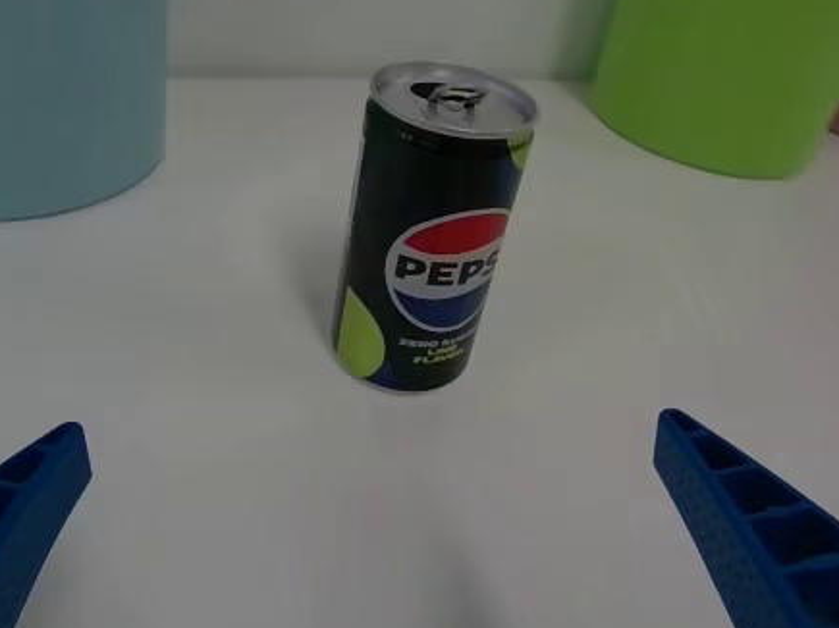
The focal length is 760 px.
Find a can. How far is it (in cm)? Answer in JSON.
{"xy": [438, 176], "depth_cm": 21.7}
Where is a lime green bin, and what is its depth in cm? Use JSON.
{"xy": [730, 10], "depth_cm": 42.2}
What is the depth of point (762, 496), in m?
0.121
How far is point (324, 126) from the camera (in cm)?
44.7
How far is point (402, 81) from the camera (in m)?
0.241
